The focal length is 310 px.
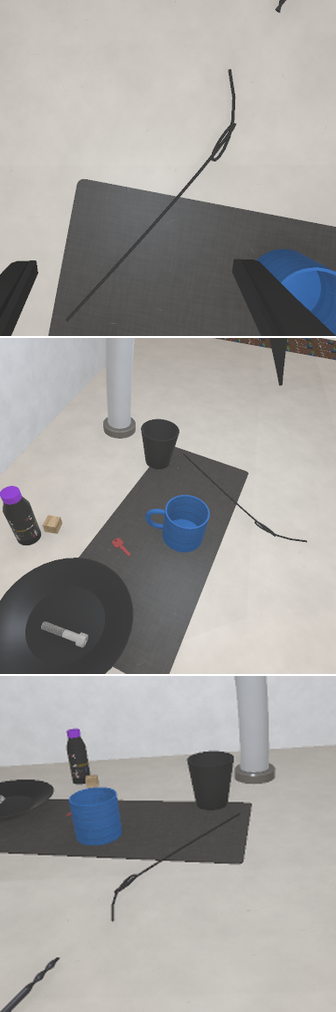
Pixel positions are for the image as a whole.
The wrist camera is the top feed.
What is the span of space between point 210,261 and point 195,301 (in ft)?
0.16

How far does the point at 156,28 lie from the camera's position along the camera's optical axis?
38.6cm

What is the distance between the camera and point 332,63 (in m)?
0.39

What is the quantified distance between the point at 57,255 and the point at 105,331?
0.11m

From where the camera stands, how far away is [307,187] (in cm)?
38.4

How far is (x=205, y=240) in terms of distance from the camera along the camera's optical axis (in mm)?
377

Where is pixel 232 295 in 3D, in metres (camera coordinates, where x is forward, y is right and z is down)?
(0.376, 0.075, 0.151)

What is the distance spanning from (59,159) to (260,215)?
25.5cm

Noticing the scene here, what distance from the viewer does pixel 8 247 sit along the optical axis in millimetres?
371

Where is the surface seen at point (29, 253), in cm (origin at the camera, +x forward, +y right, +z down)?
(37.2, -17.6, 10.8)

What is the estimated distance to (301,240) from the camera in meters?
0.38

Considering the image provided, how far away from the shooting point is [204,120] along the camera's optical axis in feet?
1.26

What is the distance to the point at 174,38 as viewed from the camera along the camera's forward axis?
0.39 m

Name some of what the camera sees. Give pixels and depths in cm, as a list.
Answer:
- mug [318,290]: 37.5 cm

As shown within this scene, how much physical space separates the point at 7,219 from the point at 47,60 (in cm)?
21.0
